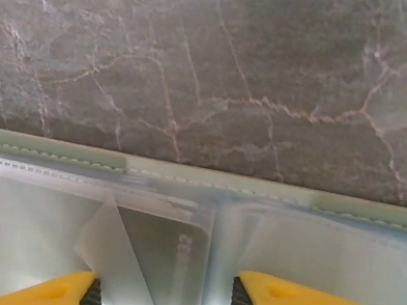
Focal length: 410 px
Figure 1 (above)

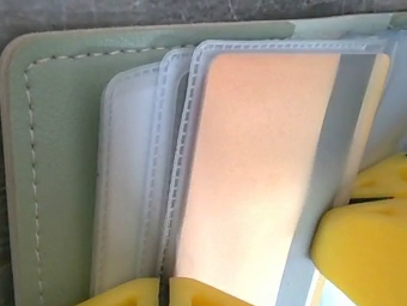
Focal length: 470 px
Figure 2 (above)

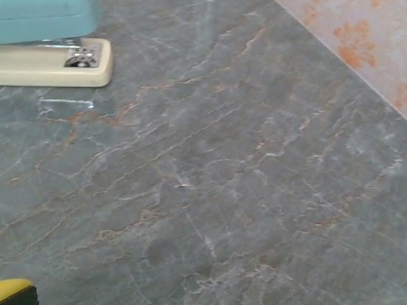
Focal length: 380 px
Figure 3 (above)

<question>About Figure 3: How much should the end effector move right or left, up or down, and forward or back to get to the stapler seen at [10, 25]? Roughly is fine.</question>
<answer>Travel 0.12 m left, 0.04 m up and 0.16 m forward.</answer>
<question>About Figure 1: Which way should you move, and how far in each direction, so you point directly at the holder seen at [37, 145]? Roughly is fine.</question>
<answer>Adjust 0.03 m left and 0.02 m up.</answer>
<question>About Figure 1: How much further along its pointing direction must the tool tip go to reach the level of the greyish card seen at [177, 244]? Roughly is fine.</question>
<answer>About 0.01 m along the axis.</answer>
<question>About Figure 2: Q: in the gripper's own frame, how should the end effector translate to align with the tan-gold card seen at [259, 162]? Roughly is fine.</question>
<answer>It needs 0.02 m right and 0.02 m up.</answer>
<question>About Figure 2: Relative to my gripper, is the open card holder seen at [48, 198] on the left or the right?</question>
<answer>It's left for the open card holder seen at [48, 198].</answer>
